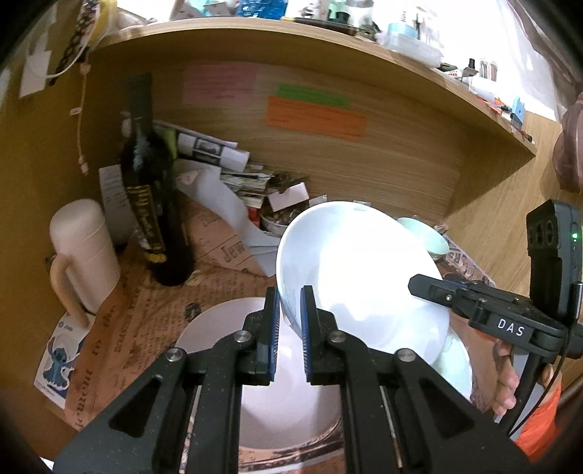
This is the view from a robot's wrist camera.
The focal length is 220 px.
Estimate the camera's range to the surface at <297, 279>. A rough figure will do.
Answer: The camera is 16 cm from the surface at <297, 279>.
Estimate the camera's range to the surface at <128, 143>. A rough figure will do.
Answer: The camera is 19 cm from the surface at <128, 143>.
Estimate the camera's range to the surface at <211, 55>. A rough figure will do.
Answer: The camera is 28 cm from the surface at <211, 55>.
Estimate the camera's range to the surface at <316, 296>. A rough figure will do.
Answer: The camera is 16 cm from the surface at <316, 296>.
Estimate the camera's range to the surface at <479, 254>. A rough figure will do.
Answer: The camera is 39 cm from the surface at <479, 254>.
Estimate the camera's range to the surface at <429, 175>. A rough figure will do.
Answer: The camera is 47 cm from the surface at <429, 175>.
